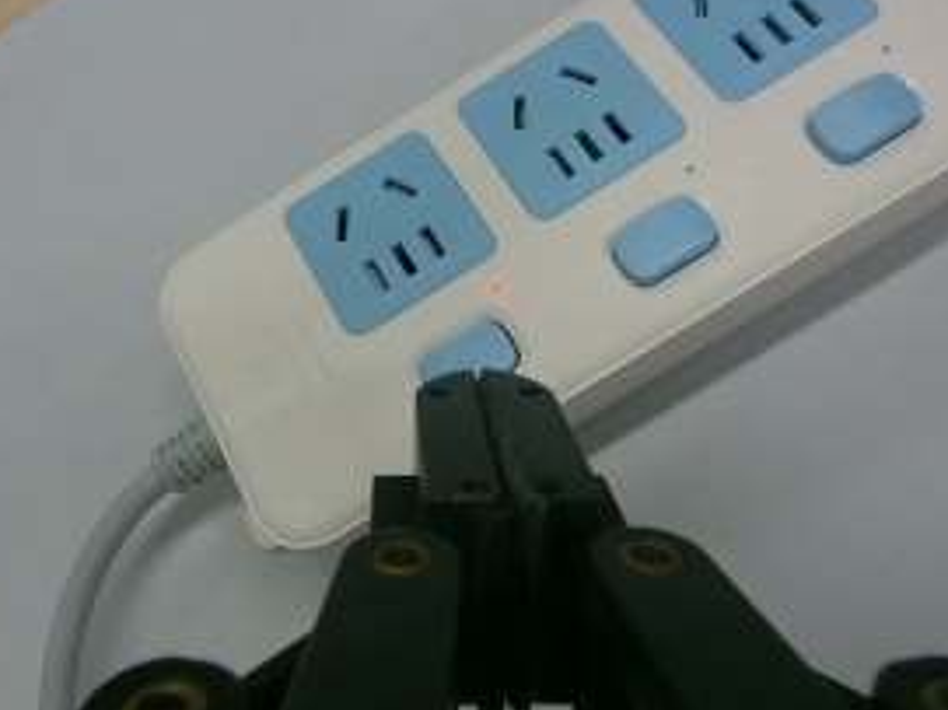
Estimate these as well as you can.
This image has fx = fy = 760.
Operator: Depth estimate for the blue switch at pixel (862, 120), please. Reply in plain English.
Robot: The z-distance from the camera to the blue switch at pixel (862, 120) is 13.4 cm.
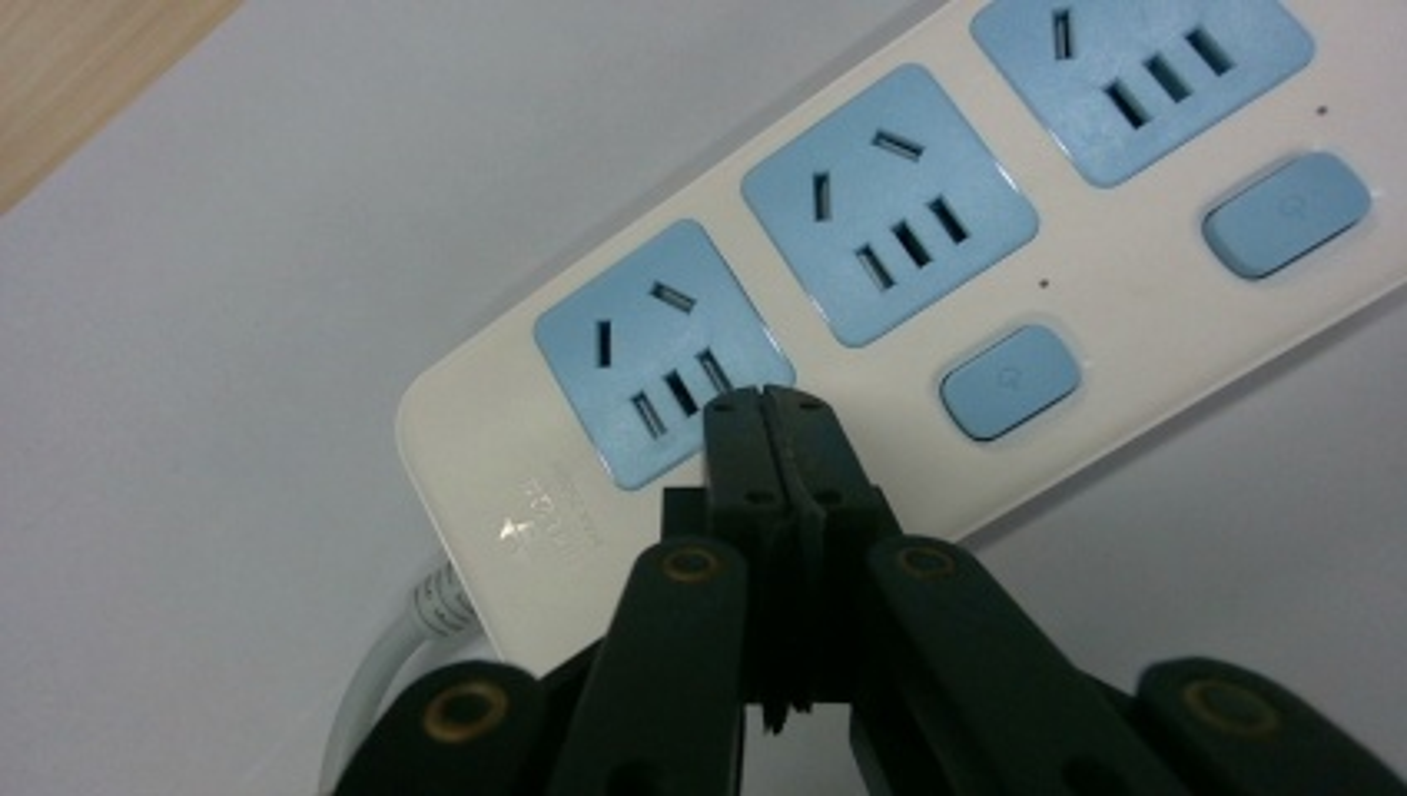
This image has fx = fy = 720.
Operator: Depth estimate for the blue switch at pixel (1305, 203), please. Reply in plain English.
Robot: The z-distance from the camera to the blue switch at pixel (1305, 203) is 9.5 cm.
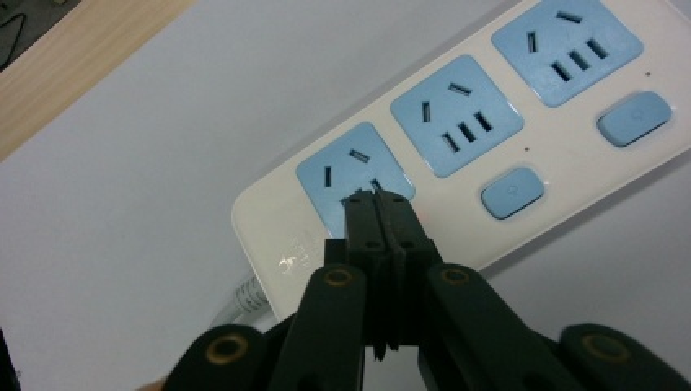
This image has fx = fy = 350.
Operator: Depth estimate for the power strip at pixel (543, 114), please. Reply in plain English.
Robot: The z-distance from the camera to the power strip at pixel (543, 114) is 11.5 cm.
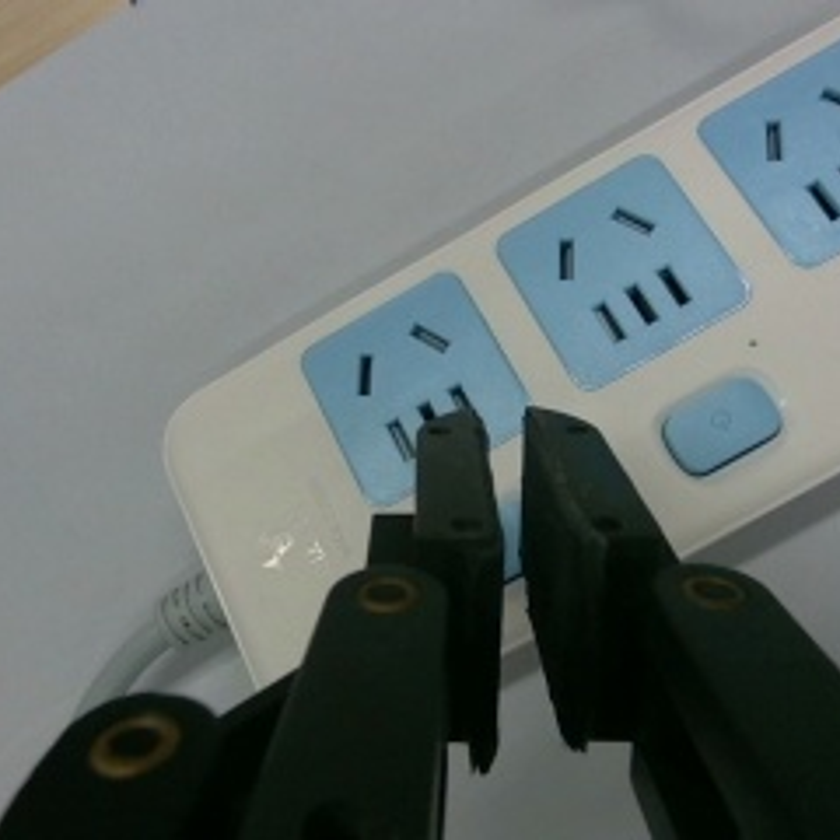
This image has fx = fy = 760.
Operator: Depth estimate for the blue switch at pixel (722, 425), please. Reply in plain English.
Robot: The z-distance from the camera to the blue switch at pixel (722, 425) is 12.4 cm.
